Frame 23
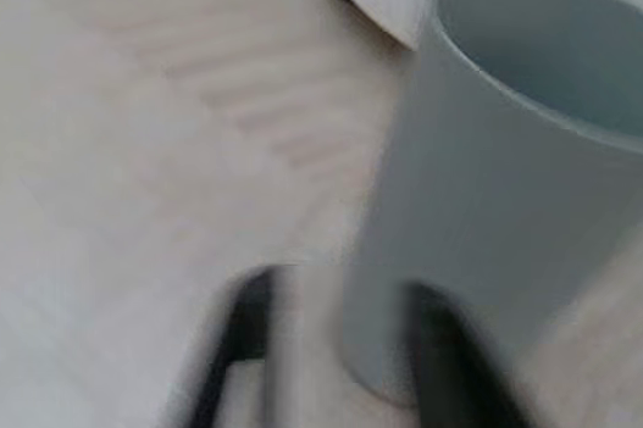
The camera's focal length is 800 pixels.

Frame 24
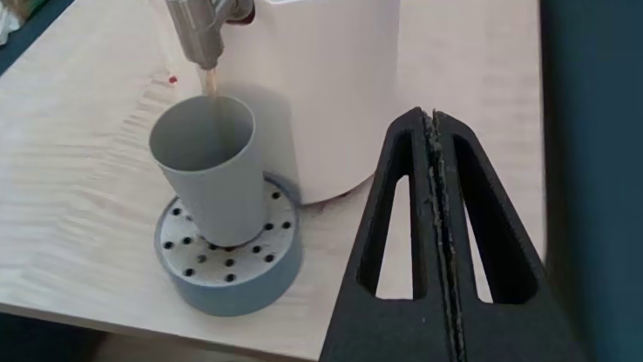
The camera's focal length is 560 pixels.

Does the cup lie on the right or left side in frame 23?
right

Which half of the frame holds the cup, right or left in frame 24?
left

